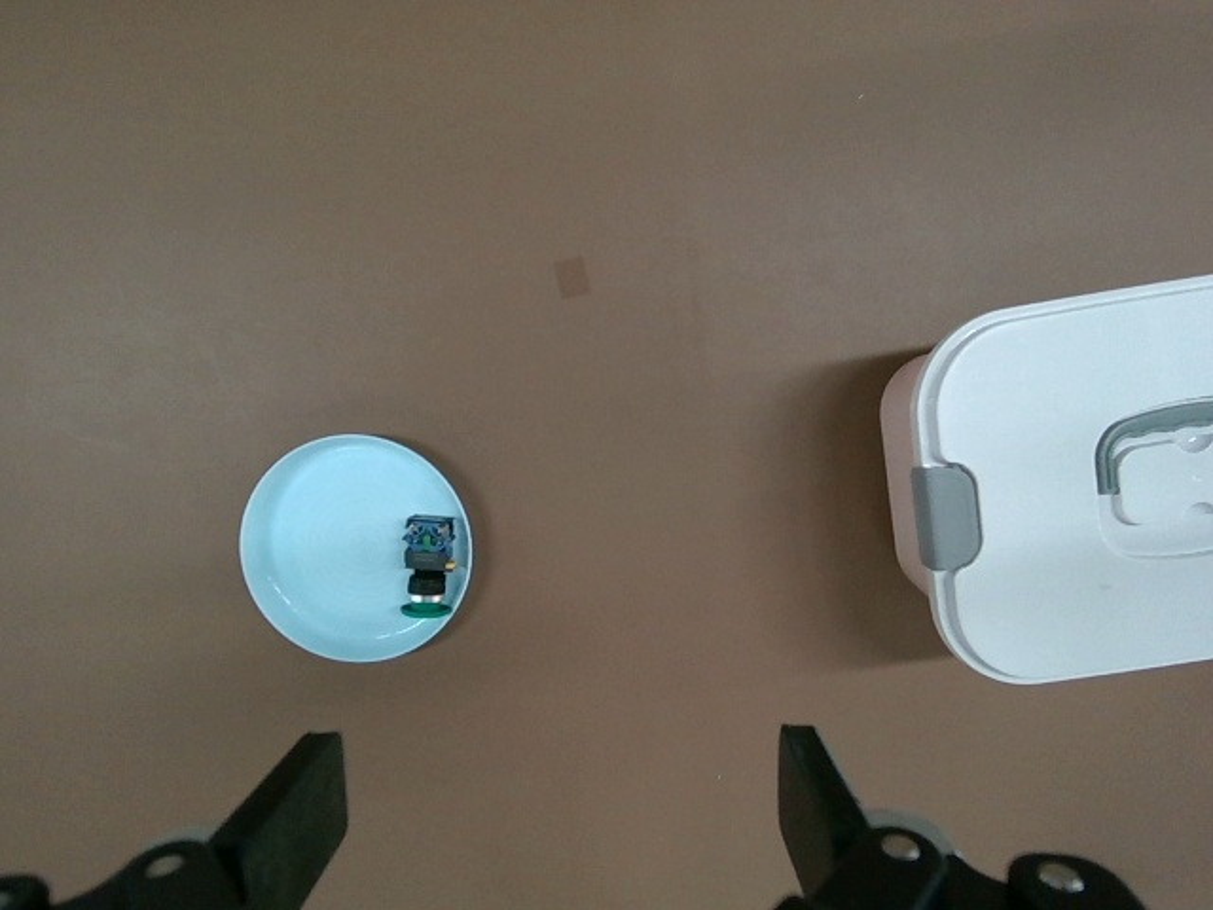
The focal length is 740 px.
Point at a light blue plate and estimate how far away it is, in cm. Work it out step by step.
Position in the image: (323, 529)
Edges: (241, 547), (470, 547)
Span in the image = 470 - 241 = 229 px
Actual span ~ 18.5 cm
Depth = focal length * actual span / span in the image = 740 * 18.5 / 229 = 59.8 cm
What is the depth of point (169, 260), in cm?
57.5
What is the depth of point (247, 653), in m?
0.61
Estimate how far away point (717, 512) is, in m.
0.60
